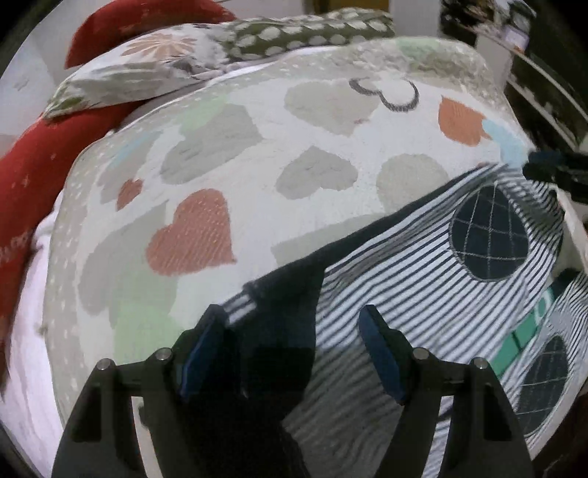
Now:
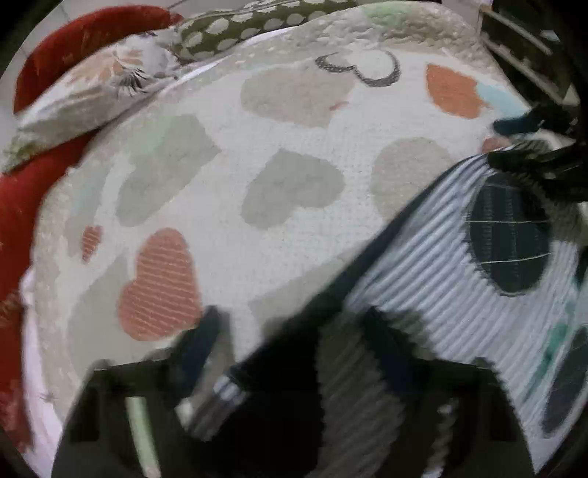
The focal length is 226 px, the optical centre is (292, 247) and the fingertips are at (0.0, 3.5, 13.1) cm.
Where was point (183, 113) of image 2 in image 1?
[232, 103]
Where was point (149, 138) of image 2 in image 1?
[199, 116]
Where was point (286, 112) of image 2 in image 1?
[319, 119]
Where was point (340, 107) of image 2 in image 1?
[363, 122]
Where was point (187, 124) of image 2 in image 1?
[236, 112]
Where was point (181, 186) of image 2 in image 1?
[226, 159]
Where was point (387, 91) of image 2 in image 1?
[404, 115]
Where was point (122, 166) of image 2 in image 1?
[172, 135]
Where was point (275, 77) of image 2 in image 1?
[314, 89]
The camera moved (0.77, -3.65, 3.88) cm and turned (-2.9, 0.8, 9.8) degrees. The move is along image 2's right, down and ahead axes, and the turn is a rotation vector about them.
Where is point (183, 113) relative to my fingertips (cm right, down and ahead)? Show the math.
In image 1: (232, 103)
Lens distortion: too large to triangulate
Depth ≈ 20.5 cm
Right of the camera ≈ -12.5 cm
Down from the camera ≈ -15.4 cm
Offset = (right, down, depth) - fingertips = (-12.5, -15.4, 20.5) - (0.0, 3.5, 13.1) = (-12.5, -18.9, 7.4) cm
Between the fingers? no
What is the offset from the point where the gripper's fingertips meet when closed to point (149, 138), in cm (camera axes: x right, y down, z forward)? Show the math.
In image 1: (199, 116)
Lens distortion: too large to triangulate
Depth ≈ 20.4 cm
Right of the camera ≈ -16.7 cm
Down from the camera ≈ -12.8 cm
Offset = (right, down, depth) - fingertips = (-16.7, -12.8, 20.4) - (0.0, 3.5, 13.1) = (-16.7, -16.3, 7.3) cm
Between the fingers? no
